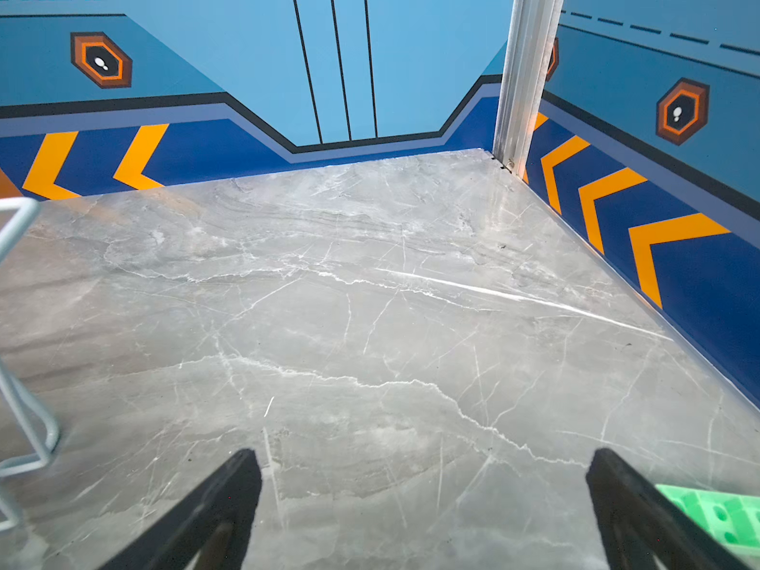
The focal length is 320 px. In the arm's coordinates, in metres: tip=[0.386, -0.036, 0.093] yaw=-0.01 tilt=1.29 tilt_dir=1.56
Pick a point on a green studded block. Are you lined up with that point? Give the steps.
Green studded block: at (753, 524)
Where the gripper would land if lowered vertically: (422, 536)
Offset right in the picture: about 0.151 m
Offset up in the picture: about 0.002 m
Picture right, in the arm's axes = (cos(yaw), sin(yaw)) = (cos(-0.01), sin(-0.01)) = (1.000, -0.010)
Picture up, in the arm's axes = (-sin(yaw), cos(yaw)) = (0.010, 1.000)
Move = offset right * picture right + offset up * picture up = 0.151 * (1.000, -0.010) + 0.002 * (0.010, 1.000) = (0.151, 0.000) m
Goal = tip + move = (0.386, -0.036) + (0.151, 0.000) = (0.537, -0.036) m
Length of the move = sqrt(0.151^2 + 0.000^2) = 0.151 m
Lined up (within 0.02 m)? 0.151 >= 0.02, so no
